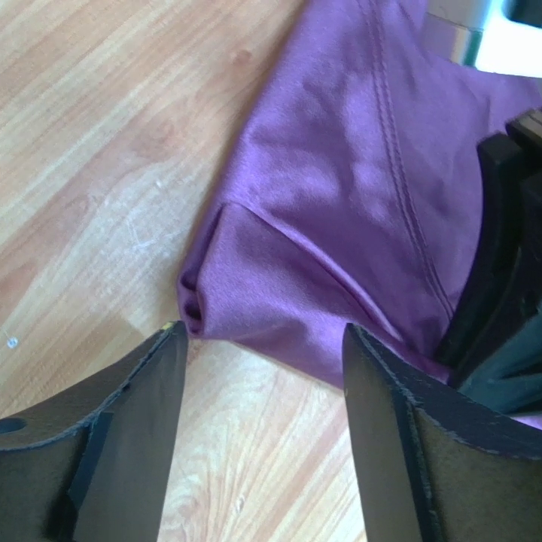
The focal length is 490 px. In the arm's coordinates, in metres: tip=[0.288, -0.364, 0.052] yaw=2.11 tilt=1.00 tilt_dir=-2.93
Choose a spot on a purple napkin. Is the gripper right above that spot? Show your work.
Purple napkin: at (335, 243)
Where the gripper would land: (234, 332)
Offset right in the image ≈ 0.052 m
Offset up in the image ≈ 0.036 m
Image right, in the arm's axes = (cos(yaw), sin(yaw)) = (cos(2.11), sin(2.11)) = (-0.513, 0.858)
Image up, in the arm's axes = (-sin(yaw), cos(yaw)) = (-0.858, -0.513)
Move = offset right × image right + offset up × image up = 0.052 × (-0.513, 0.858) + 0.036 × (-0.858, -0.513) = (-0.058, 0.026) m
New position = tip + move = (0.288, -0.364) + (-0.058, 0.026) = (0.230, -0.338) m
Distance to move = √((-0.058)² + 0.026²) = 0.064 m
Lined up (within 0.02 m)? 0.064 ≥ 0.02, so no
